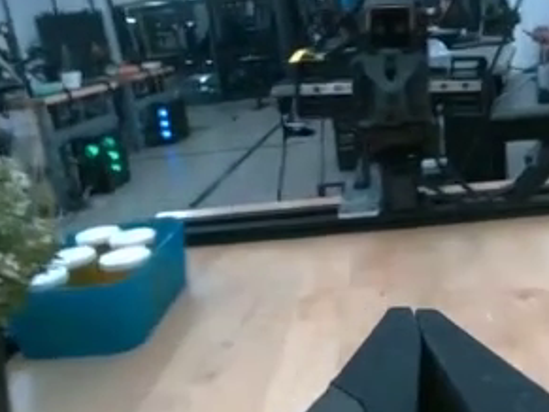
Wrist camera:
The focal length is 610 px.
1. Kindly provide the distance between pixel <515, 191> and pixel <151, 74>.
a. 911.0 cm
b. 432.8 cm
b
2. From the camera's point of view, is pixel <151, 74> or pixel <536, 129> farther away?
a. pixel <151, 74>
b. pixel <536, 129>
a
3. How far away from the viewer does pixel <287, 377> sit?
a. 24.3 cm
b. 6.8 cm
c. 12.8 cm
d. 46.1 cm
d
